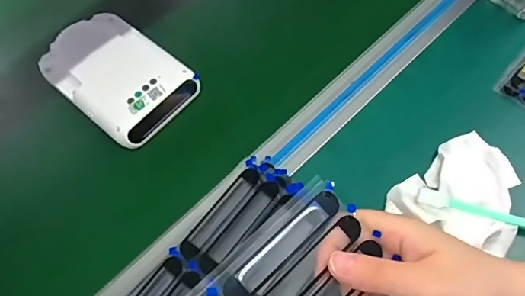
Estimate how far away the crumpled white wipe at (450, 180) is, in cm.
34.9
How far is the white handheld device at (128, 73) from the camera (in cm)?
43.0
